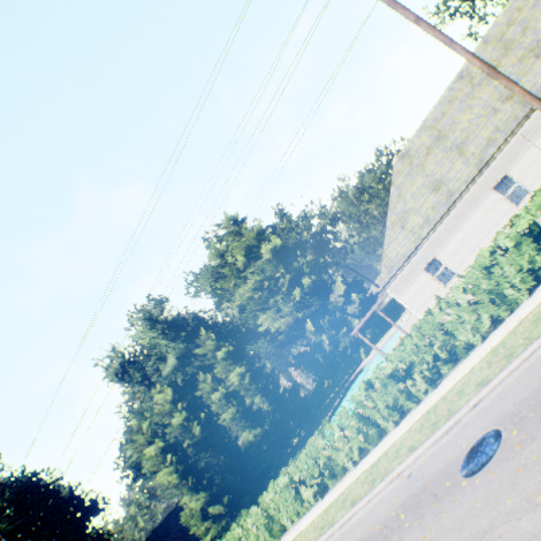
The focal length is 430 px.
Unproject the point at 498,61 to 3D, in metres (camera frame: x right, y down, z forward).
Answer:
(11.47, -10.44, 20.89)

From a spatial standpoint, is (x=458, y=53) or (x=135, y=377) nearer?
(x=458, y=53)

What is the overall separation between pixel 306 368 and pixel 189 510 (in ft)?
76.1

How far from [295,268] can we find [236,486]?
24.6 m

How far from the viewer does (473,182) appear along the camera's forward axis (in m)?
19.4

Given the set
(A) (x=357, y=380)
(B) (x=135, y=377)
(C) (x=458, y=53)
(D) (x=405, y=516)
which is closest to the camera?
(D) (x=405, y=516)

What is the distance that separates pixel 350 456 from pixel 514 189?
559 inches

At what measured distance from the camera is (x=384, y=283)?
2248cm

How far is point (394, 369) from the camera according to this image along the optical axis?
13.7 meters

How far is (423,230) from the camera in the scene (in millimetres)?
21234

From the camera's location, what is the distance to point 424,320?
42.2ft

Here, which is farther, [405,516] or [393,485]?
[393,485]

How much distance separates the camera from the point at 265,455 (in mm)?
42476

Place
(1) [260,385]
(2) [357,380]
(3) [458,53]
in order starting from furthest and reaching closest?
(1) [260,385], (2) [357,380], (3) [458,53]

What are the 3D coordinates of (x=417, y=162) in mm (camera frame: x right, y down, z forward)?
(8396, -6083, 23805)

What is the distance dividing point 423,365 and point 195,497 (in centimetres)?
2744

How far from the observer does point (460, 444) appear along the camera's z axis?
8.69 m

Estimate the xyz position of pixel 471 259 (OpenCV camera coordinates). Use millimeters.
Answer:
(9991, -550, 20417)

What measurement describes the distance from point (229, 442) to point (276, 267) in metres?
20.9

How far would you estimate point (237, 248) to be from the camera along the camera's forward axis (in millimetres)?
53093

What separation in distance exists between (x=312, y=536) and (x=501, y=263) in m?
10.2

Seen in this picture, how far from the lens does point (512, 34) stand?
20739 millimetres

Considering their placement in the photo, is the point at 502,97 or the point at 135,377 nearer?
the point at 502,97
